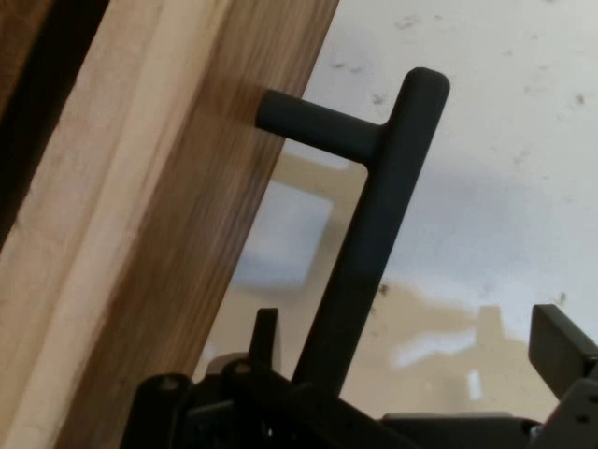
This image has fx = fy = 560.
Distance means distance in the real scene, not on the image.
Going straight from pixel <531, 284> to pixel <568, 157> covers 56 millimetres.
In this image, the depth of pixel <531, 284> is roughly 233 millimetres.
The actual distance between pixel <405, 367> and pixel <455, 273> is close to 44 millimetres.
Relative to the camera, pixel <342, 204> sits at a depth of 248 millimetres.
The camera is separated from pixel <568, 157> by 239 millimetres.
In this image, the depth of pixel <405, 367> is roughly 235 millimetres.
